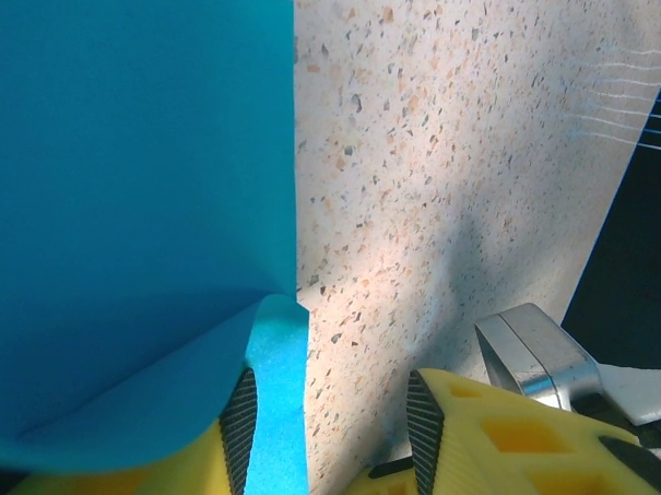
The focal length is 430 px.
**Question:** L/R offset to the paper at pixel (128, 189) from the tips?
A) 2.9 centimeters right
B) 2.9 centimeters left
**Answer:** B

